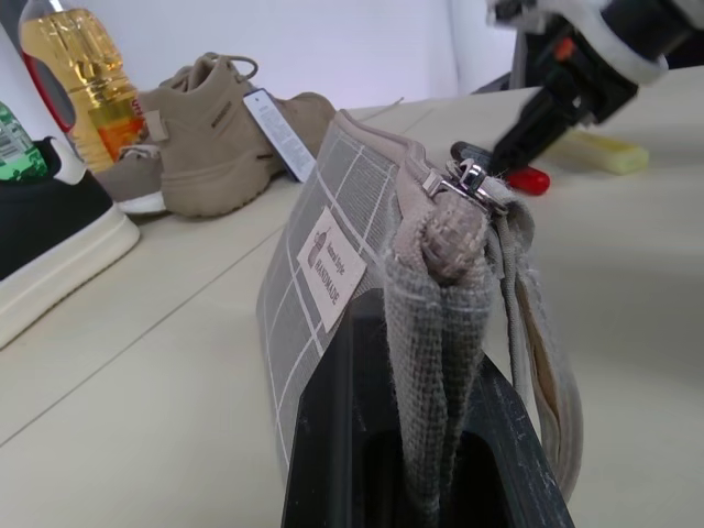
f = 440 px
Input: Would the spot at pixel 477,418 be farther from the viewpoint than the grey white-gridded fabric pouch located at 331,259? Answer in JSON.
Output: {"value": false}
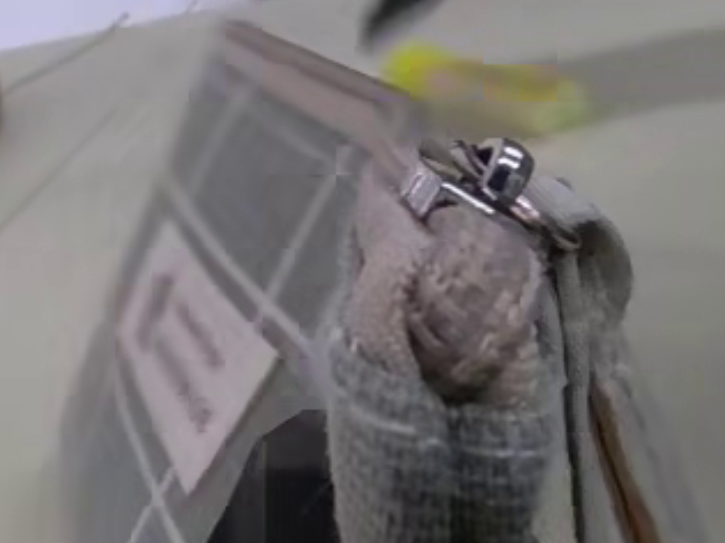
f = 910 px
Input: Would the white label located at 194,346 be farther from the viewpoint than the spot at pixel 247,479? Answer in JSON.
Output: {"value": true}
